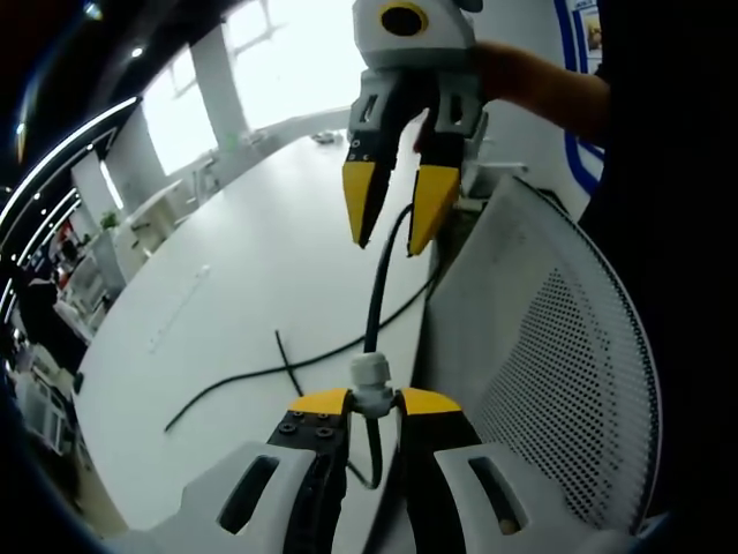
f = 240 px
distance the gland seen at <369, 374> and point <349, 177>
(Unit: millimetres) Leave out the unit.
108

distance point <517, 322> and point <247, 255>
(Unit: millimetres) Leave out the unit.
608

distance point <398, 315> and point <353, 201>
(Unit: millimetres) Leave out the unit.
268

distance point <331, 436> and point <317, 143>
(Unit: millimetres) Leave out the unit.
1698

How far does point <517, 322> lie from the point of view of this shot, in millimetres? Leave out the unit.
176

